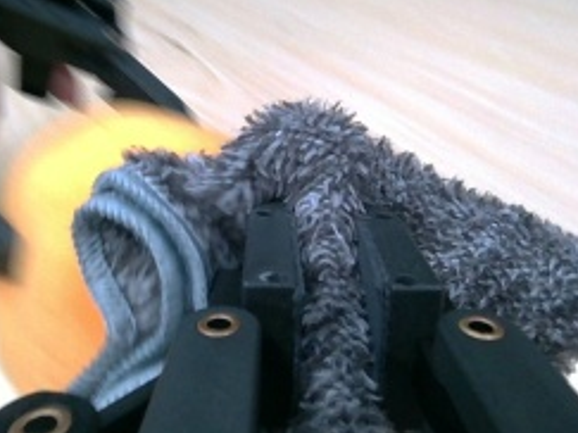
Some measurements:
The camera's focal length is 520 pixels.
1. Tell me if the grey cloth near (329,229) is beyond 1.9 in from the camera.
yes
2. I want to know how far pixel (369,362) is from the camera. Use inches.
around 3.2 in
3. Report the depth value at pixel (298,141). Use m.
around 0.118 m
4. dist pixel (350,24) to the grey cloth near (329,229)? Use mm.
around 373 mm
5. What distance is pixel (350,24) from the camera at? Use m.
around 0.429 m
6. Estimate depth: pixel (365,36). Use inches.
around 16.1 in
